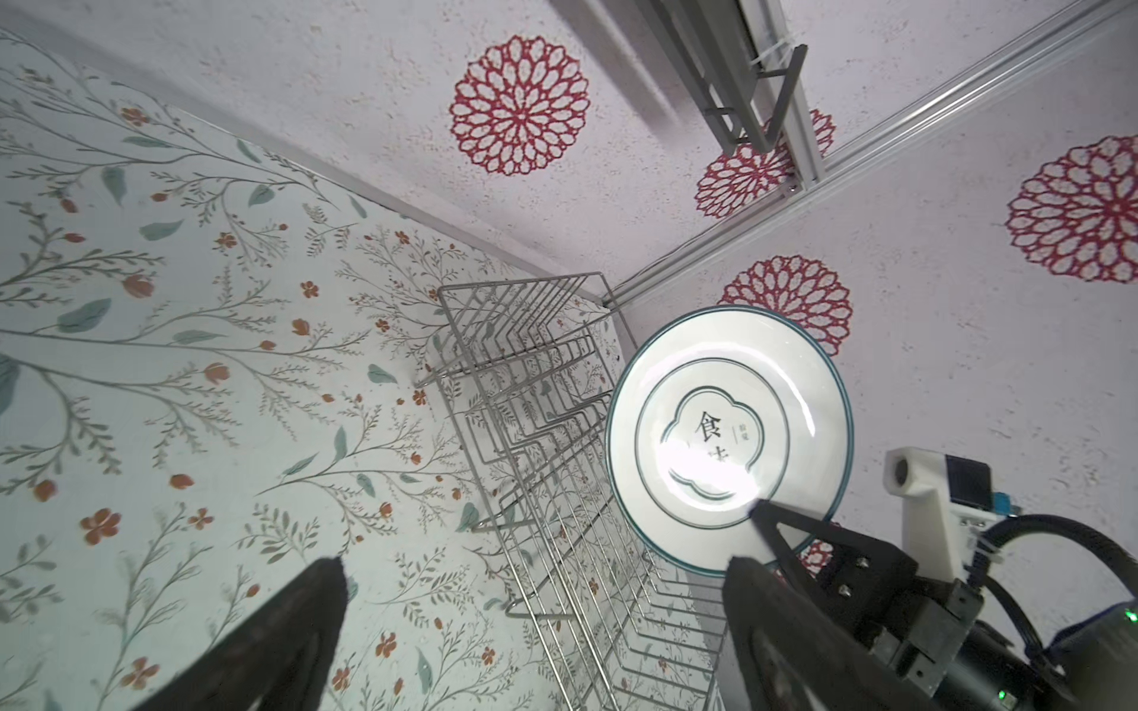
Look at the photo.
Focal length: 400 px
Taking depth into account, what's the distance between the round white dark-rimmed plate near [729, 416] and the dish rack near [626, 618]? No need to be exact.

about 360 millimeters

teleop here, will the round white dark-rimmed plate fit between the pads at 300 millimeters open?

yes

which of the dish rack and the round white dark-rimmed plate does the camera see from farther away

the dish rack

